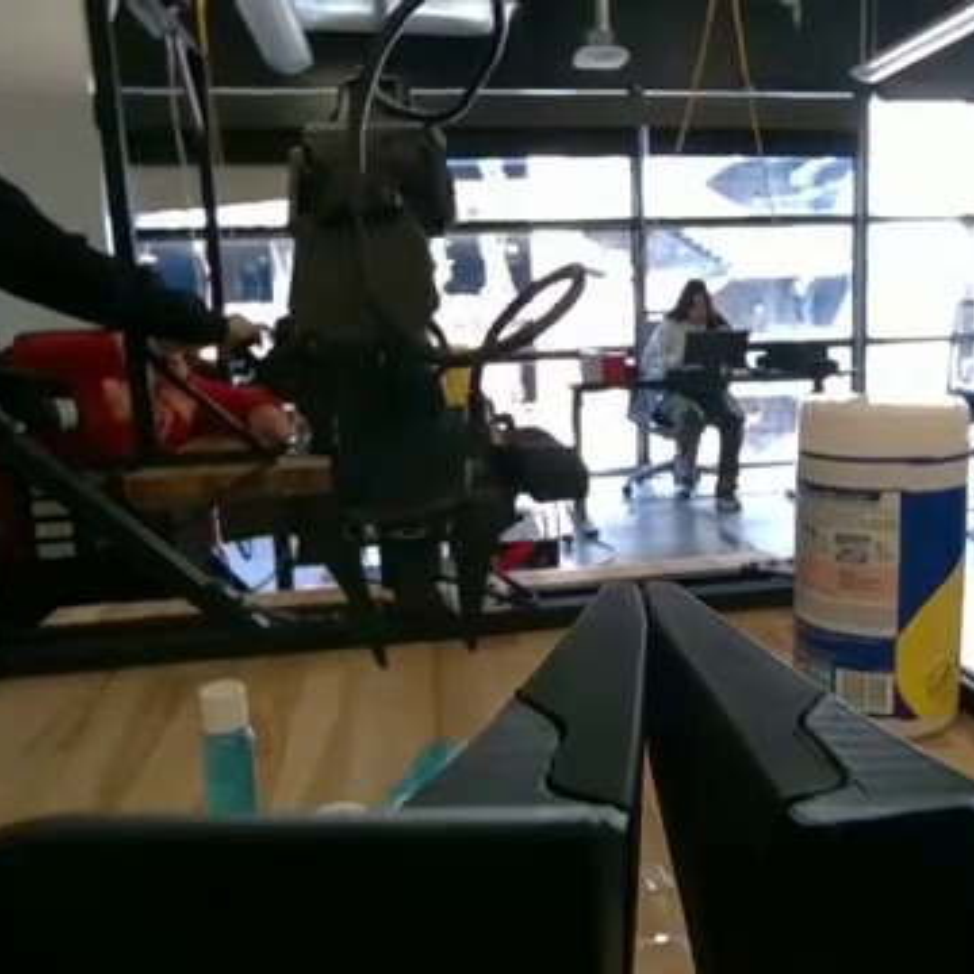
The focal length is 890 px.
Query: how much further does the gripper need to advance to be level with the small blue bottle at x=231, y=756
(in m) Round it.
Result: about 0.27 m
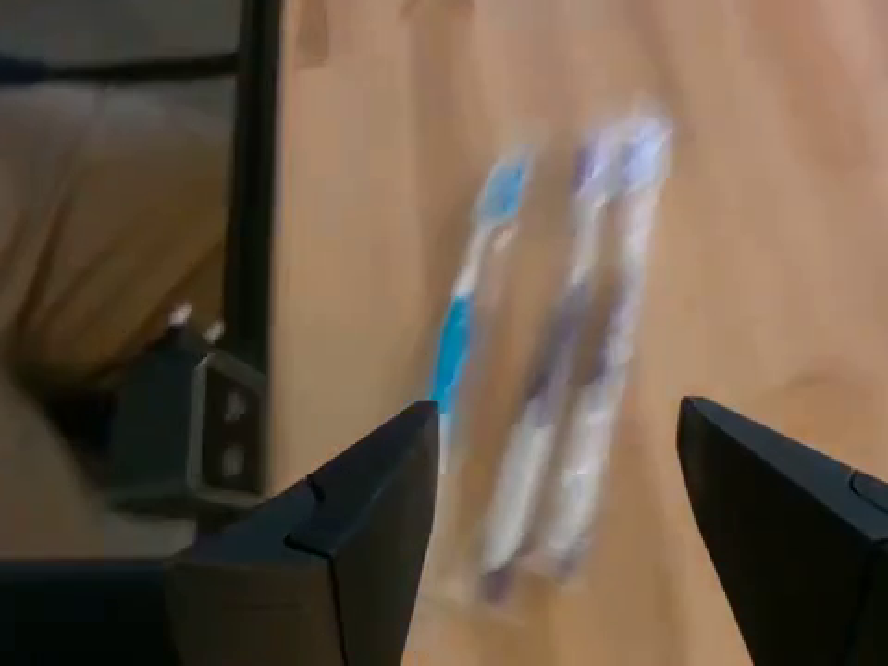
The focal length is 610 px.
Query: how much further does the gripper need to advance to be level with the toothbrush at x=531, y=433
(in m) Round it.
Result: about 0.09 m
